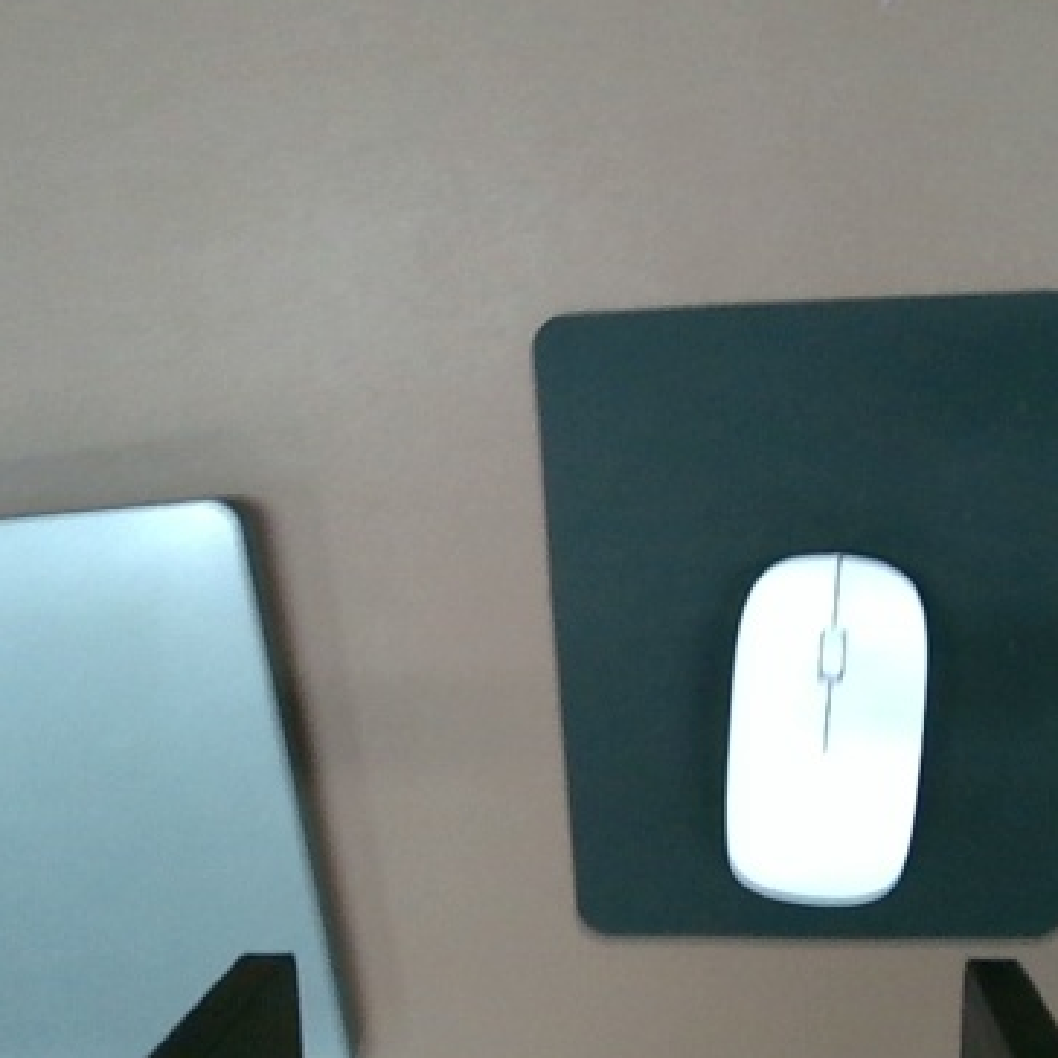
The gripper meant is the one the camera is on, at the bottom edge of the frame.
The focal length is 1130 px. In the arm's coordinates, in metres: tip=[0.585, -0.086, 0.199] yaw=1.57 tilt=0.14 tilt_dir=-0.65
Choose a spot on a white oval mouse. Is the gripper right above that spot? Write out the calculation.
White oval mouse: pixel (829, 728)
Going straight down, the gripper lands at: (723, 657)
Gap right in the picture ≈ 0.034 m
Gap up in the picture ≈ -0.014 m
Picture right, in the arm's axes = (cos(yaw), sin(yaw)) = (cos(1.57), sin(1.57)) = (0.001, 1.000)
Picture up, in the arm's axes = (-sin(yaw), cos(yaw)) = (-1.000, 0.001)
Move = gap right × picture right + gap up × picture up = 0.034 × (0.001, 1.000) + (-0.014) × (-1.000, 0.001) = (0.014, 0.034) m
Target = tip + move = (0.585, -0.086) + (0.014, 0.034) = (0.599, -0.052) m
Distance to move = √(0.014² + 0.034²) = 0.037 m
Lined up (within 0.02 m)? 0.037 ≥ 0.02, so no
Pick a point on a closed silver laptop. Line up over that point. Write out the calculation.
Closed silver laptop: pixel (24, 754)
Going straight down, the gripper lands at: (723, 657)
Gap right in the picture ≈ -0.237 m
Gap up in the picture ≈ -0.031 m
Picture right, in the arm's axes = (cos(yaw), sin(yaw)) = (cos(1.57), sin(1.57)) = (0.001, 1.000)
Picture up, in the arm's axes = (-sin(yaw), cos(yaw)) = (-1.000, 0.001)
Move = gap right × picture right + gap up × picture up = -0.237 × (0.001, 1.000) + (-0.031) × (-1.000, 0.001) = (0.031, -0.237) m
Target = tip + move = (0.585, -0.086) + (0.031, -0.237) = (0.616, -0.323) m
Distance to move = √(0.031² + (-0.237)²) = 0.239 m
Lined up already (within 0.02 m)? 0.239 ≥ 0.02, so no
